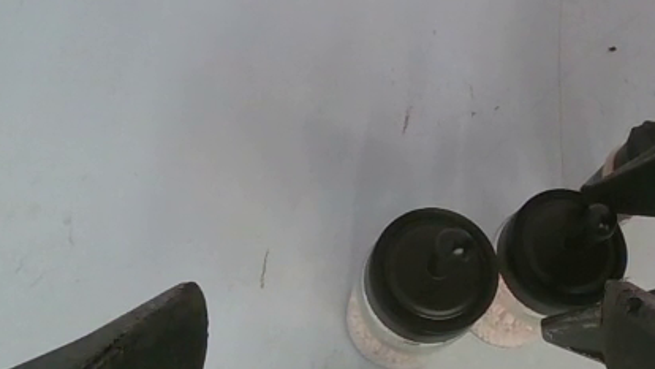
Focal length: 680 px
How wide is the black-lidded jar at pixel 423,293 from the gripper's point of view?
about 5.7 centimeters
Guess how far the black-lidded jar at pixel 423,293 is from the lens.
about 31.2 centimeters
